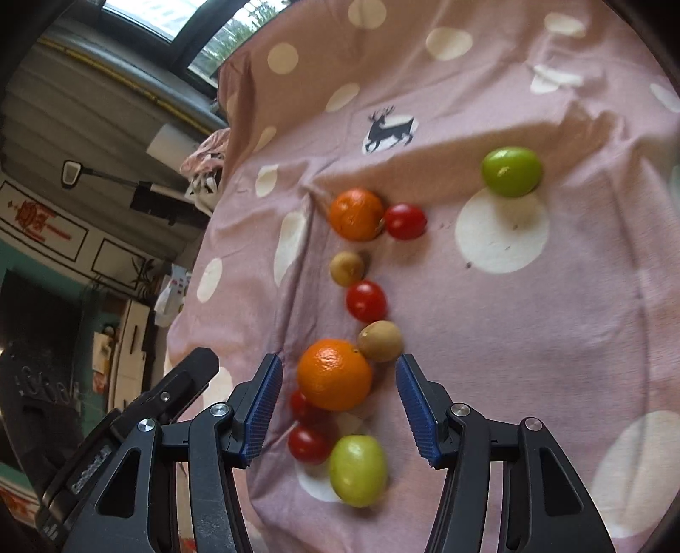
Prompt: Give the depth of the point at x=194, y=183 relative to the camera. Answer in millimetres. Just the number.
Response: 566

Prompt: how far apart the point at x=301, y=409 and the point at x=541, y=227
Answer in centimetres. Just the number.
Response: 19.4

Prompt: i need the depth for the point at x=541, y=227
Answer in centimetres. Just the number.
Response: 12.4

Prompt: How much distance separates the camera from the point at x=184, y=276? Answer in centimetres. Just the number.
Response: 88.9

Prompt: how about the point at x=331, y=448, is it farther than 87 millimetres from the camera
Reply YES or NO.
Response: YES

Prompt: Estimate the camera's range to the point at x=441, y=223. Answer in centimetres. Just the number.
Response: 17.3

